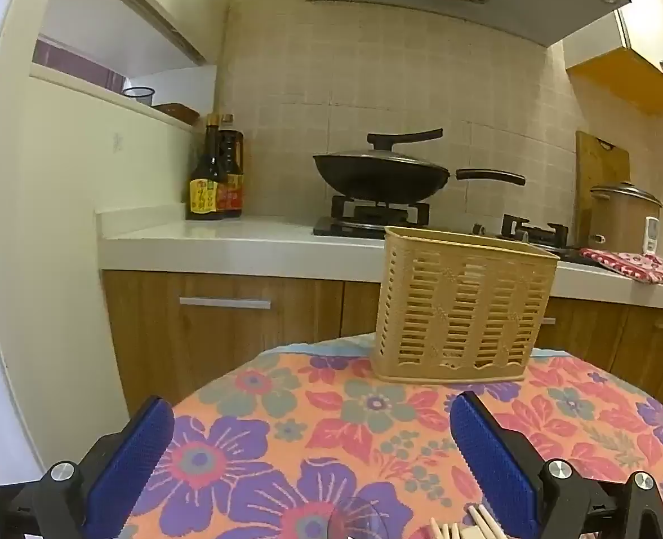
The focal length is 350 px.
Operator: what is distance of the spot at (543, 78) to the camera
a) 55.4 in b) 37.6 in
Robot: b
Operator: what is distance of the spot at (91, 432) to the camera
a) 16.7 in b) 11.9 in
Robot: a
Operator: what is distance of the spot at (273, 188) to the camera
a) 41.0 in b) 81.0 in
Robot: a
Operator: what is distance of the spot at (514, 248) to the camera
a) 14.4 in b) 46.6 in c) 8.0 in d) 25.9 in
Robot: a
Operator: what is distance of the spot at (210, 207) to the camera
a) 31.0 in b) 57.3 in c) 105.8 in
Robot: a
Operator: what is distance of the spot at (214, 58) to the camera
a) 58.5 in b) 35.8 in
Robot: b
